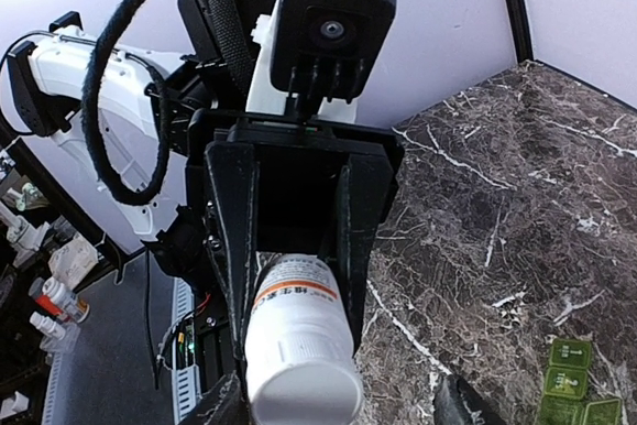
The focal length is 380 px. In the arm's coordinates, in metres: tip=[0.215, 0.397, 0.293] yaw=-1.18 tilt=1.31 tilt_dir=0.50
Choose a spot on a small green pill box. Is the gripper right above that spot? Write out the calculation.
Small green pill box: pixel (572, 384)
Spot straight below the gripper: (343, 395)
Gap right in the picture ~ 0.120 m
Gap up in the picture ~ 0.057 m
Picture right, in the arm's axes = (cos(yaw), sin(yaw)) = (cos(-1.18), sin(-1.18)) = (0.381, -0.925)
Picture up, in the arm's axes = (-sin(yaw), cos(yaw)) = (0.925, 0.381)
Move = gap right * picture right + gap up * picture up = 0.120 * (0.381, -0.925) + 0.057 * (0.925, 0.381) = (0.098, -0.089) m
Target = tip + move = (0.215, 0.397) + (0.098, -0.089) = (0.313, 0.308) m
Length of the move = sqrt(0.098**2 + (-0.089)**2) = 0.132 m
Lined up (within 0.02 m)? 0.132 >= 0.02, so no
